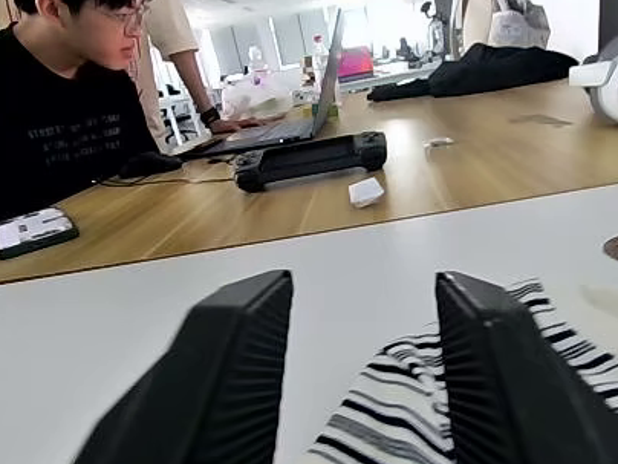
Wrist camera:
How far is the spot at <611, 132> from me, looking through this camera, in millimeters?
About 505 mm

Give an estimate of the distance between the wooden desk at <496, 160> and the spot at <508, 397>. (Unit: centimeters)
About 48.2 cm

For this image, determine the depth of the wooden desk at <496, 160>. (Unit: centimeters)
About 49.1 cm

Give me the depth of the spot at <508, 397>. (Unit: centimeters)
About 5.6 cm

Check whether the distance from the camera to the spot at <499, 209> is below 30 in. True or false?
True

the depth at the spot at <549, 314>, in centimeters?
About 20.3 cm

